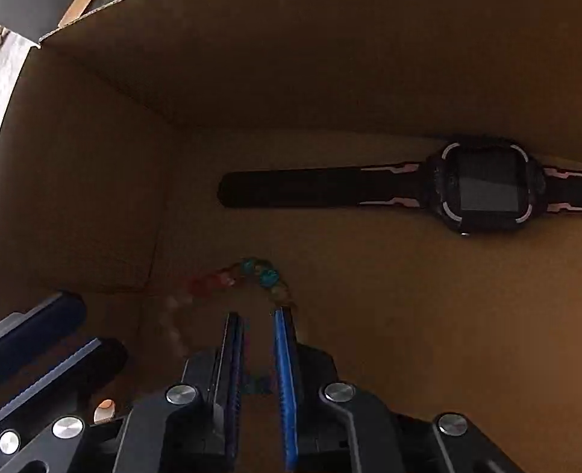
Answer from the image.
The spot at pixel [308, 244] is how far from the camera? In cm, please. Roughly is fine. 19 cm
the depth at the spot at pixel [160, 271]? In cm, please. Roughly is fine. 21 cm
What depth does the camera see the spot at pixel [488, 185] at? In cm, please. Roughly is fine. 15 cm
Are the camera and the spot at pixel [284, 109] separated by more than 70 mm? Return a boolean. True
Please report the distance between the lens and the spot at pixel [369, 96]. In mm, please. 143 mm
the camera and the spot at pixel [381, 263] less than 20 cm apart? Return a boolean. True
